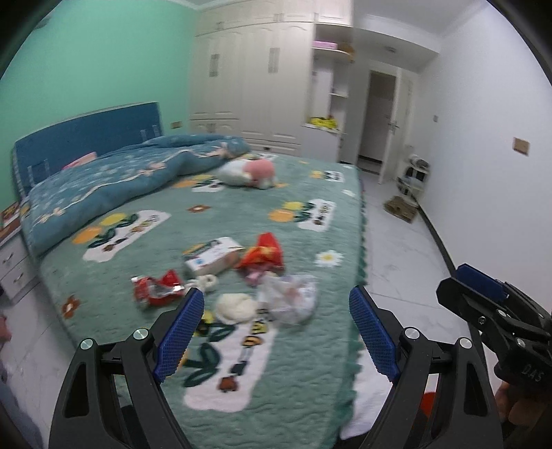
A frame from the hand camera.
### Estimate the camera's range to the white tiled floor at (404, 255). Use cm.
Its depth is about 147.9 cm.

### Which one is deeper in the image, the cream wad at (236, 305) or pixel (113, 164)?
That's pixel (113, 164).

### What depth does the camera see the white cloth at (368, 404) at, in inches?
The white cloth at (368, 404) sits about 23.7 in away.

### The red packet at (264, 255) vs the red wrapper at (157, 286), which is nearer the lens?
The red wrapper, it seems.

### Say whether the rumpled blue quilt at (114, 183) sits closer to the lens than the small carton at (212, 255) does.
no

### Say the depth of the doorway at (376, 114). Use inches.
Estimated at 145.8 in.

